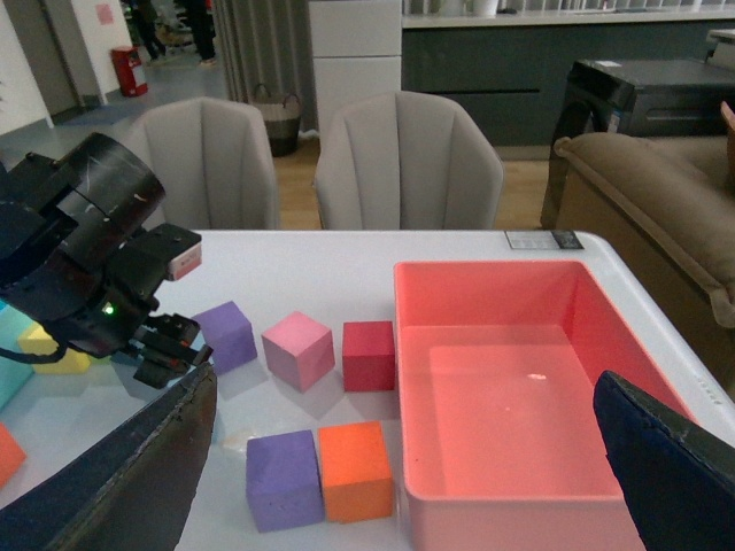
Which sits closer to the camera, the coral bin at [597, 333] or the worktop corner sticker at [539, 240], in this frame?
The coral bin
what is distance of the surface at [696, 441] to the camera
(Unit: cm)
7.6 centimetres
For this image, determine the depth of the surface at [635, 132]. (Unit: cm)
168.0 centimetres
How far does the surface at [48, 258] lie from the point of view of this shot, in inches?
10.8 inches
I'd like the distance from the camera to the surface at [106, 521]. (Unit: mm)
65 millimetres
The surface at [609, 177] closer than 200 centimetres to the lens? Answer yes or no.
Yes
